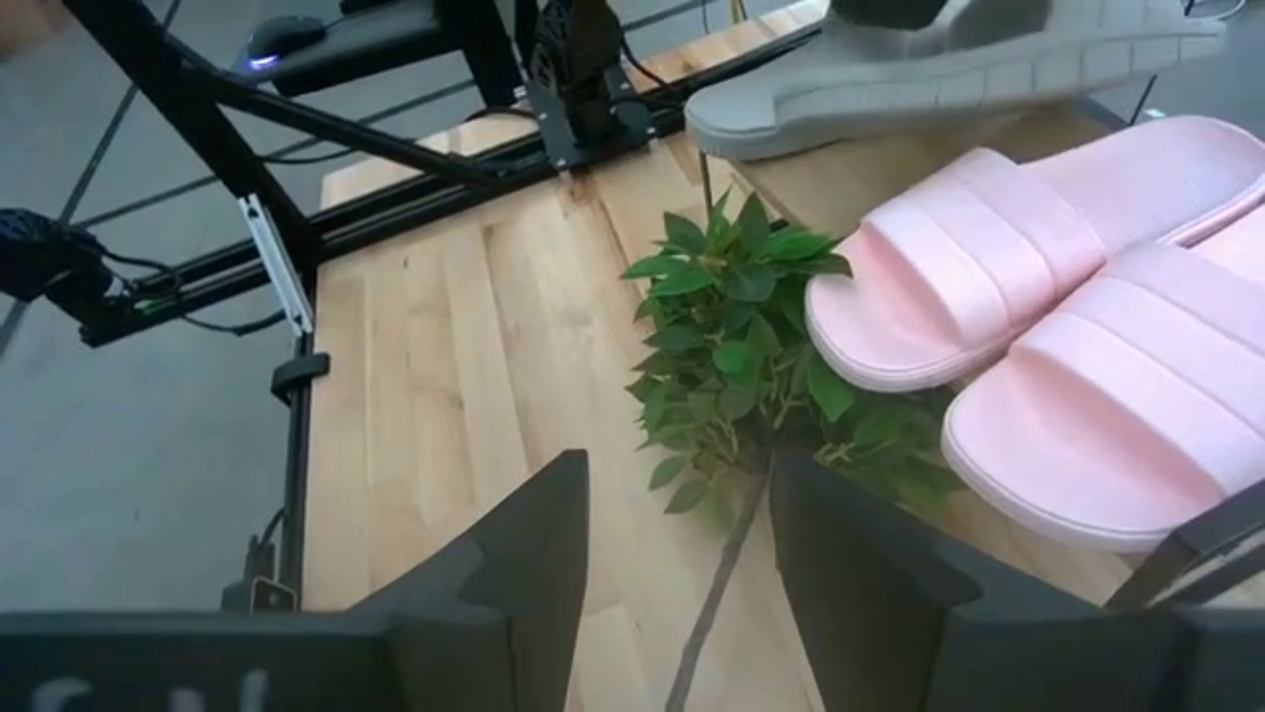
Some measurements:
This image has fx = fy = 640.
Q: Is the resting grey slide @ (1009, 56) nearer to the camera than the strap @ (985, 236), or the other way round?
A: The strap
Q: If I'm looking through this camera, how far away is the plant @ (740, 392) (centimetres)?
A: Approx. 36.2 cm
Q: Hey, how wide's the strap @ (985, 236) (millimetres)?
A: Approx. 74 mm
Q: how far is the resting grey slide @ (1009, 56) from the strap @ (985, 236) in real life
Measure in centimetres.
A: Approx. 13.3 cm
